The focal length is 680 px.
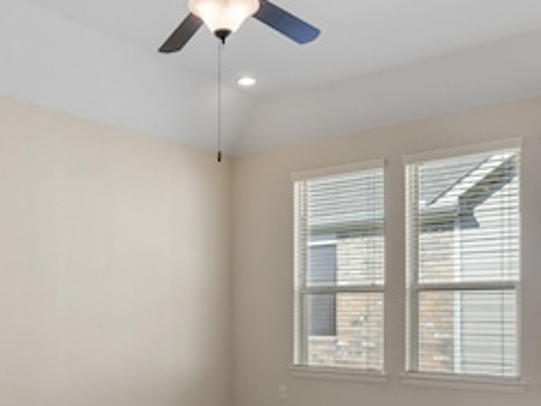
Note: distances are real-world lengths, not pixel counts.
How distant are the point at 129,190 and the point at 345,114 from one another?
2.00 meters

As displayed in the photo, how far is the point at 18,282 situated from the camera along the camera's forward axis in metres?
4.70

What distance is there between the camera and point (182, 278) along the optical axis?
243 inches

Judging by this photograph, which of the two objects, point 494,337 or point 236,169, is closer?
point 494,337

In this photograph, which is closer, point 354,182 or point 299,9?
point 299,9

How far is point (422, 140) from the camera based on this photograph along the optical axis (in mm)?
5886

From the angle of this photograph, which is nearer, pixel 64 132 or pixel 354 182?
pixel 64 132

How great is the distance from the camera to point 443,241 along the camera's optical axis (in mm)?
5721

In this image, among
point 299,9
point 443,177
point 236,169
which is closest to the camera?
point 299,9

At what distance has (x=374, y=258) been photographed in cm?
606

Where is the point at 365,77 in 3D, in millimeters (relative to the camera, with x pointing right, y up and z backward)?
(763, 1007, -5980)

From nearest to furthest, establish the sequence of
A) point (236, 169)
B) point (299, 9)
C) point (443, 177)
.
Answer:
1. point (299, 9)
2. point (443, 177)
3. point (236, 169)

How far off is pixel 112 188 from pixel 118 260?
23.2 inches

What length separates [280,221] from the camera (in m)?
6.57

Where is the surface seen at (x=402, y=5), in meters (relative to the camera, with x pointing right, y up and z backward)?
(0.82, 1.23, -4.68)

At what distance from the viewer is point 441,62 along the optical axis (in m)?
5.60

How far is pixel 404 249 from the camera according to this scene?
5.87 m

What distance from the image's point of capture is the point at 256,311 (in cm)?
656

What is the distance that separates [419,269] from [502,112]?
4.46ft

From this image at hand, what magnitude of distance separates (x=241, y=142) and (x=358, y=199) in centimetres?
136

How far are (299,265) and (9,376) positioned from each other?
2.91 m

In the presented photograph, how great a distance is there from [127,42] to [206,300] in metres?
2.46

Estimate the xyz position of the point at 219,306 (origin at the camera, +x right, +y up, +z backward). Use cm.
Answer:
(-51, -102, -656)
